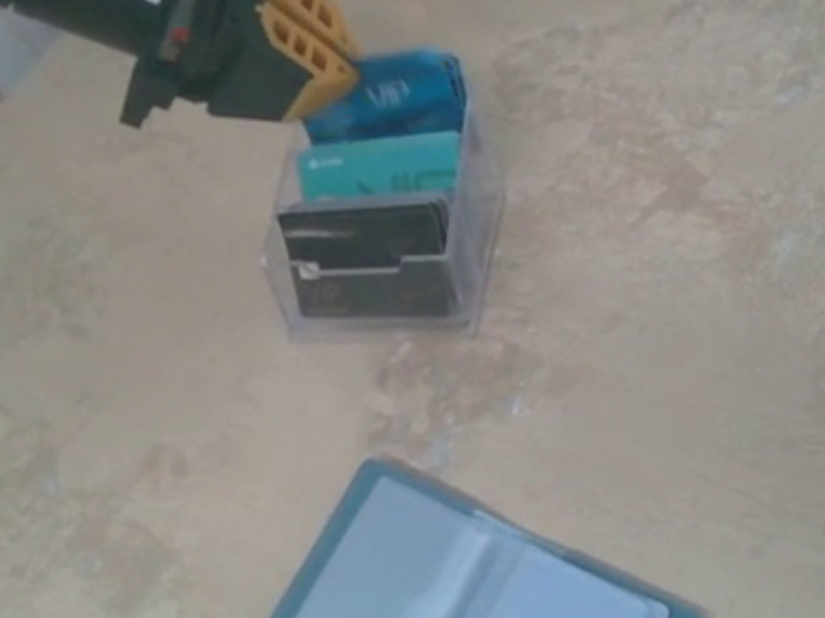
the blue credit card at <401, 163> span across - 2.7 cm.
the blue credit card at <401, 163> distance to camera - 43.2 cm.
